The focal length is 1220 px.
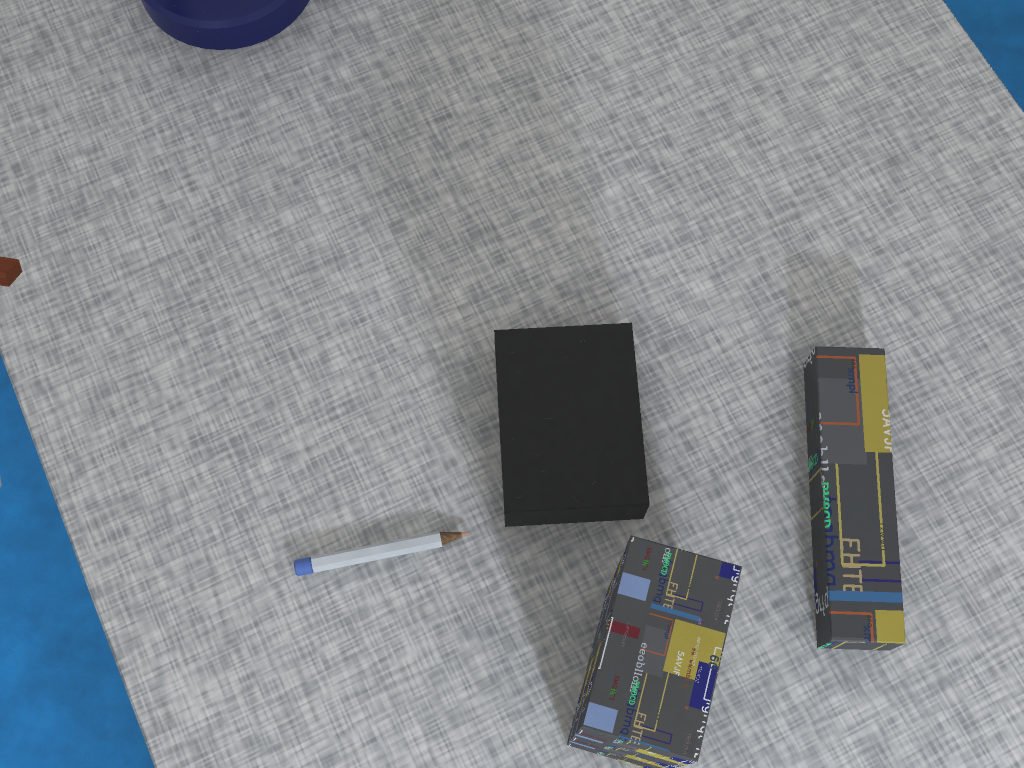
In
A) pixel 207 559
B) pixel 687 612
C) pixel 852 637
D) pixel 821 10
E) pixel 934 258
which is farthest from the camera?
pixel 821 10

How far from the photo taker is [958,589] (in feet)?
2.64

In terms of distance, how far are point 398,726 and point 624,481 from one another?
212mm

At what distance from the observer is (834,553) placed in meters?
0.77

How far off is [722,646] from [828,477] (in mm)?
209

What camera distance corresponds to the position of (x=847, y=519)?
78.1 centimetres

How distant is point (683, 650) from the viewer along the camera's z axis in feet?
2.03

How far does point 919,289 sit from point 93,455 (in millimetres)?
592

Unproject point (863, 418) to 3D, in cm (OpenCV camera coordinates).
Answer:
(23.2, 2.3, 80.4)

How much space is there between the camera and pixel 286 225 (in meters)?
0.89

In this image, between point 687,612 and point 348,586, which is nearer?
point 687,612

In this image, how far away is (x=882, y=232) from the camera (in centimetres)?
89.0

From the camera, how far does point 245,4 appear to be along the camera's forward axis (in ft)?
3.00

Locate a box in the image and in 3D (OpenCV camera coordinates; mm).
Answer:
[655, 656], at (73, 138, 619)

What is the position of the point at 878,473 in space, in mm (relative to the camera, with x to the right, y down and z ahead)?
(238, 58, 791)

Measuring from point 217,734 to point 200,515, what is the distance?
0.472 feet

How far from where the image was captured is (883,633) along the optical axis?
2.485 feet

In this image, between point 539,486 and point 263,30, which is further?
point 263,30
